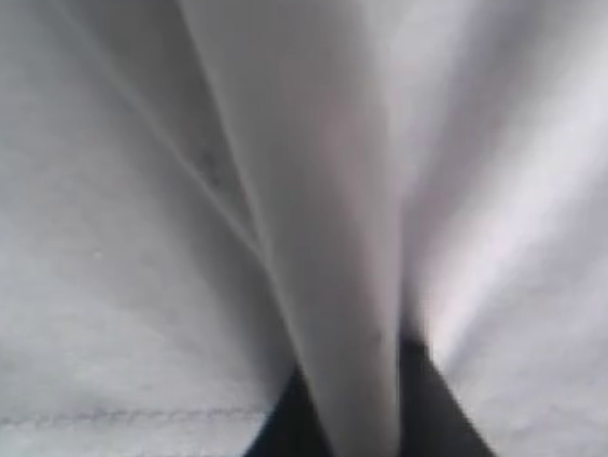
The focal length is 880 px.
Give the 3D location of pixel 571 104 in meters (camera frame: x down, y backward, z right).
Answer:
(-0.016, -0.113, 0.035)

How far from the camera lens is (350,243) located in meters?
0.122

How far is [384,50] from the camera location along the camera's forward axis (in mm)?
111

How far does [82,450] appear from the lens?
142mm

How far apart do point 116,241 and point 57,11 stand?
0.109ft

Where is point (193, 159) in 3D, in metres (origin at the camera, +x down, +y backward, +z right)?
(-0.009, -0.120, -0.015)

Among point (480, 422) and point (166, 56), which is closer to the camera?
point (166, 56)

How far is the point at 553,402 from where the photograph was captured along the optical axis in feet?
0.447

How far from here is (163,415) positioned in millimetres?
140

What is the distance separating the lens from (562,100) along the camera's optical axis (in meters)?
0.112

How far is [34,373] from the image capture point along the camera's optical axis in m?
0.138

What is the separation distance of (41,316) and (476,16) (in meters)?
0.076

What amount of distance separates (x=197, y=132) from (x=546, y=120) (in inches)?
1.83

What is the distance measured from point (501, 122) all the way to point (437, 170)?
11mm

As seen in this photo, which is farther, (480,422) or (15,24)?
(480,422)

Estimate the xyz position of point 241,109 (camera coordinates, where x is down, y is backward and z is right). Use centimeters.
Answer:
(-1.6, -11.5, -0.8)

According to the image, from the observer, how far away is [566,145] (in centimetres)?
11.6

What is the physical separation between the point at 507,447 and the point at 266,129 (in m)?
0.064

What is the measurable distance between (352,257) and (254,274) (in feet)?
0.048

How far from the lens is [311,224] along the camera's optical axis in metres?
0.121

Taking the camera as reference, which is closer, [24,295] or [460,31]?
[460,31]
